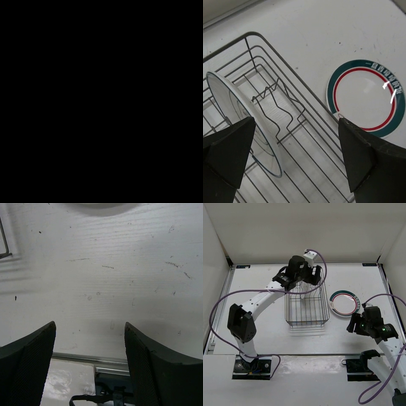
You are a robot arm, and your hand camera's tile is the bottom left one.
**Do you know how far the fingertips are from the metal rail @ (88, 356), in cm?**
It measures 14.6 centimetres.

